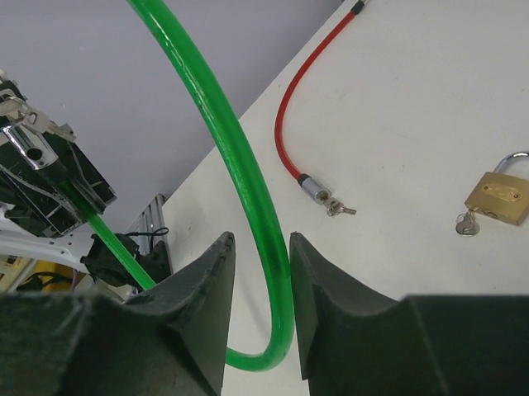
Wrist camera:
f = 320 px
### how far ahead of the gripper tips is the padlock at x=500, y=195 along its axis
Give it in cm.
about 10.9 centimeters

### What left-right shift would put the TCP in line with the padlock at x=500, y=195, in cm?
right: 21.8 centimeters

